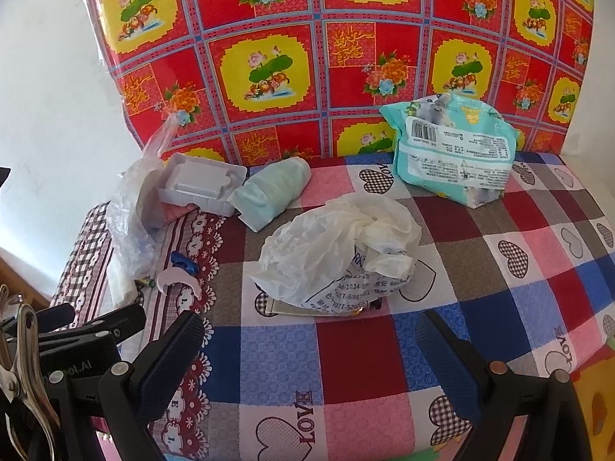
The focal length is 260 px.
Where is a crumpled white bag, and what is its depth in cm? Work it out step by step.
Location: (339, 244)
Edge pixels: (265, 292), (415, 221)
Size in pixels = sqrt((415 - 265)^2 + (292 - 221)^2) = 166 px
Physical size: about 15.9 cm
Depth = focal length * physical size / size in pixels = 260 * 15.9 / 166 = 24.9 cm
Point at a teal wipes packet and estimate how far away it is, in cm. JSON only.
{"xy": [451, 155], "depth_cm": 30.1}
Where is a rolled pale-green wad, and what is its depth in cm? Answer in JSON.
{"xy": [273, 193], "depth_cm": 32.3}
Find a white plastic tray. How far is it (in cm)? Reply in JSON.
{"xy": [200, 183], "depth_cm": 32.0}
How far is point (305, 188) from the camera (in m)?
0.36
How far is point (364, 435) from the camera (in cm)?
16.8
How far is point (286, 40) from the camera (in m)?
0.26
